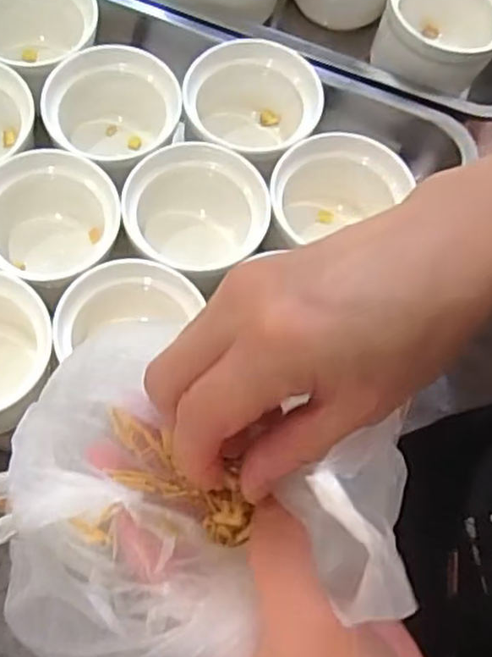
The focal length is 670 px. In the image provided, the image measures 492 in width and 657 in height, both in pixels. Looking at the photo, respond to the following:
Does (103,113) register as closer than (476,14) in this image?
Yes

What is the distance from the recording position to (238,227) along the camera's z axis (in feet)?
1.67

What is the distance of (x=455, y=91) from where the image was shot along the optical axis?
0.57 m

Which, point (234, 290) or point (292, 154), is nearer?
point (234, 290)

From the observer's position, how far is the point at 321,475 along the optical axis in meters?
0.19

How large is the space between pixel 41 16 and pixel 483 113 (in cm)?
35.5

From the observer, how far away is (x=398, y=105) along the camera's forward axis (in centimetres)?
54.0

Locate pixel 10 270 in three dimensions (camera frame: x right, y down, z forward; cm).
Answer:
(-15.1, -3.7, 40.8)

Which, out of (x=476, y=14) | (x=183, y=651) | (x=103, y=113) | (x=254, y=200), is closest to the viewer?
(x=183, y=651)

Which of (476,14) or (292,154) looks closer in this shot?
(292,154)

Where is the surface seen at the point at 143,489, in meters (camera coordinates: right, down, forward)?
(-0.038, 0.059, 0.240)

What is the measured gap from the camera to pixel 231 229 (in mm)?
512

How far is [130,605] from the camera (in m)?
0.22

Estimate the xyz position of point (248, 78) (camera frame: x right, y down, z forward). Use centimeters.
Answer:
(-0.2, -18.9, 51.8)

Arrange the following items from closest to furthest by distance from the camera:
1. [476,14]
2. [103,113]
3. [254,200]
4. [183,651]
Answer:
[183,651], [254,200], [103,113], [476,14]

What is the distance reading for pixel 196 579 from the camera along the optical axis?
22.7 cm

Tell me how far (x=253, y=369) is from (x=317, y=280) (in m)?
0.03

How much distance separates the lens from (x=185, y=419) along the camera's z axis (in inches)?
8.62

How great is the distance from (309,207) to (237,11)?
0.18 meters

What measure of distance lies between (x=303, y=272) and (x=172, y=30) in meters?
0.39

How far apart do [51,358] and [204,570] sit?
19.6cm

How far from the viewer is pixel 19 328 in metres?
0.45

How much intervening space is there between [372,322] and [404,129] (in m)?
0.38
